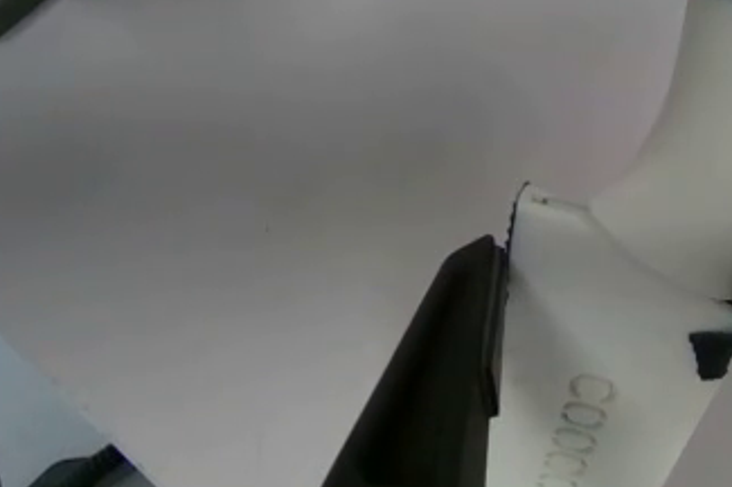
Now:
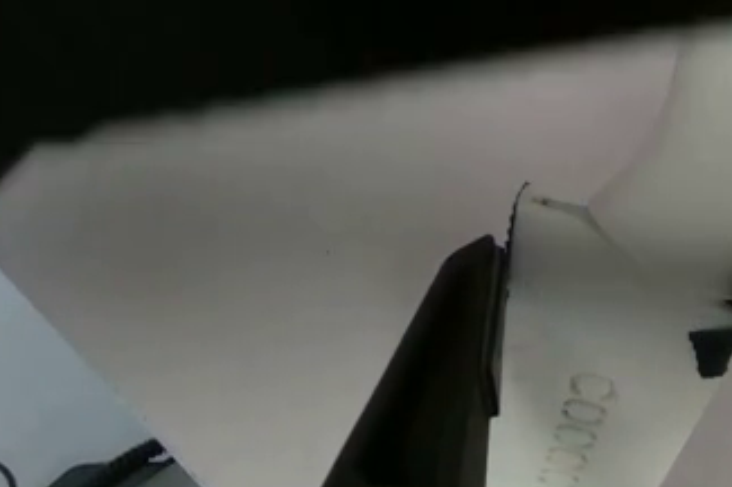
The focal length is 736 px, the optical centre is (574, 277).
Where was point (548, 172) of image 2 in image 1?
[494, 144]
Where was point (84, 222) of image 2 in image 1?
[17, 211]
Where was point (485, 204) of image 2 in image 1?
[431, 179]
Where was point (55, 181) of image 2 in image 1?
out of view
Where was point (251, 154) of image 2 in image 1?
[187, 136]
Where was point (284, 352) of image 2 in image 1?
[230, 338]
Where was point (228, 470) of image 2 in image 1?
[176, 460]
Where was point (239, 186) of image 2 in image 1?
[177, 169]
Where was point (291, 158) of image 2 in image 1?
[229, 139]
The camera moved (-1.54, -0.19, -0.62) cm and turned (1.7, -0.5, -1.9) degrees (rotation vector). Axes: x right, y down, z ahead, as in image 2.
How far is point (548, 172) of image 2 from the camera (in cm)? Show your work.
Same point in image 1: (494, 144)
Lens distortion: small
Without the rotation = (494, 144) rotated by (-1.7, 0.5, 1.9) degrees = (505, 164)
Shift in x = 505 - 548 = -43 px
Pixels from centre = 505 - 574 = -69 px
Depth = (focal length × move right - pixels from centre × move ahead) / shift = (736 × (-1.54) - (-69) × (-0.62)) / (-43) = (-1133.44 - 42.78) / (-43) = -1176.22 / (-43) = 27.4 cm
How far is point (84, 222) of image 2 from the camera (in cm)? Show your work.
Same point in image 1: (17, 211)
Lens distortion: small
Without the rotation = (17, 211) rotated by (-1.7, 0.5, 1.9) degrees = (31, 215)
Shift in x = 31 - 84 = -53 px
Pixels from centre = 31 - 574 = -543 px
Depth = (focal length × move right - pixels from centre × move ahead) / shift = (736 × (-1.54) - (-543) × (-0.62)) / (-53) = (-1133.44 - 336.66) / (-53) = -1470.1 / (-53) = 27.7 cm
